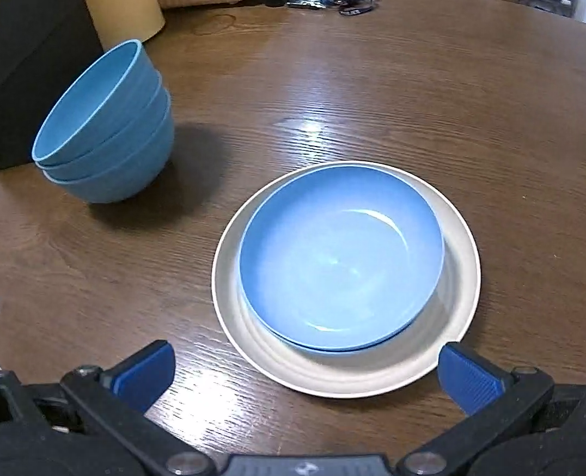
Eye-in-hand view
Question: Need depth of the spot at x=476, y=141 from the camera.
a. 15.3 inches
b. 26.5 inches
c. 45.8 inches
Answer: a

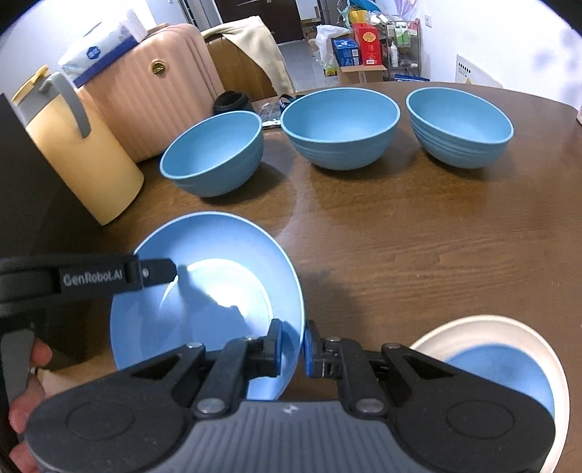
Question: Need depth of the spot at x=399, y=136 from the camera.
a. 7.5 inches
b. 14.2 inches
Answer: b

